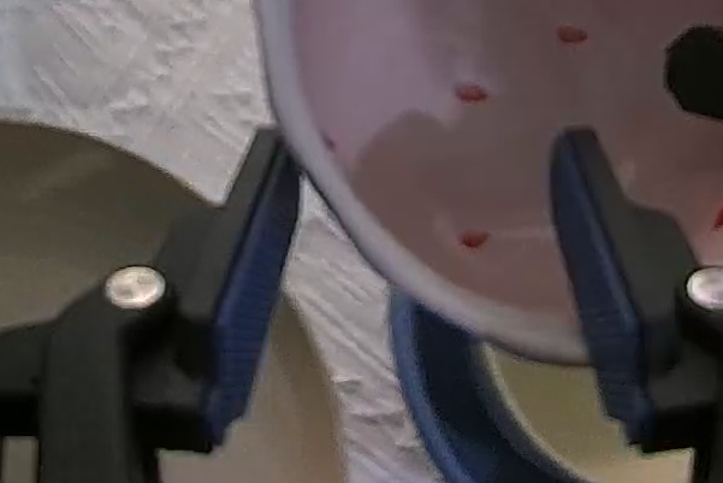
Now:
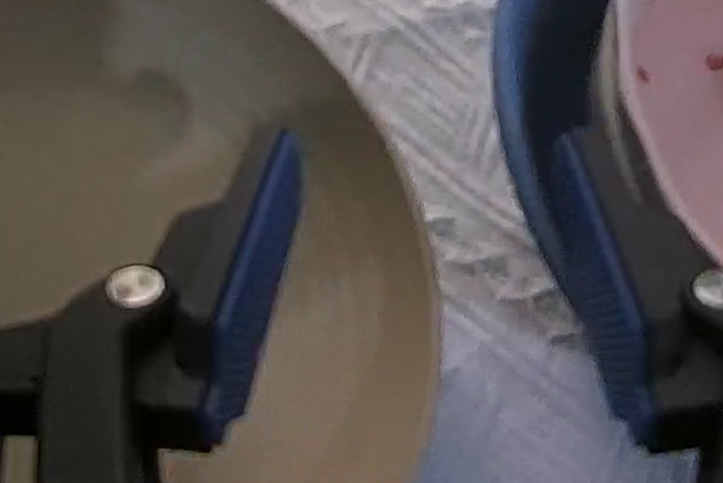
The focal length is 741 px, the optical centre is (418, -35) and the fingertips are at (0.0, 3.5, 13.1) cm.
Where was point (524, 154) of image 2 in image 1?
[409, 343]
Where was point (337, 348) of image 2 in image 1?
[267, 474]
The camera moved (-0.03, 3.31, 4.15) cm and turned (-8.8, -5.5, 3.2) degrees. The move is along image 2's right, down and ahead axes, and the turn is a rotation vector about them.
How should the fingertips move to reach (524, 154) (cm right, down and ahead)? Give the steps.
Same point in image 1: (409, 343)
Lens distortion: too large to triangulate
Depth by eye ≈ 12.6 cm
Right of the camera = (x − centre x) × depth ÷ focal length = (524 − 418) × 12.6 ÷ 741 = 1.8 cm
Down from the camera = (y − centre y) × depth ÷ focal length = (154 − (-35)) × 12.6 ÷ 741 = 3.2 cm
From the fingertips = (right, down, depth) − fingertips = (1.8, 3.2, 12.6) − (0.0, 3.5, 13.1) = (1.8, -0.3, -0.5) cm
Would closing now pinch that exact spot? yes
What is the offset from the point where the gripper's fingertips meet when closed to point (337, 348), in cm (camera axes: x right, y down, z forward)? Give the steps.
Same point in image 1: (267, 474)
Lens distortion: too large to triangulate
Depth by eye ≈ 15.0 cm
Right of the camera ≈ -1.8 cm
Down from the camera ≈ 8.6 cm
From the fingertips = (right, down, depth) − fingertips = (-1.8, 8.6, 15.0) − (0.0, 3.5, 13.1) = (-1.8, 5.1, 1.9) cm
Would closing now pinch that exact spot? no
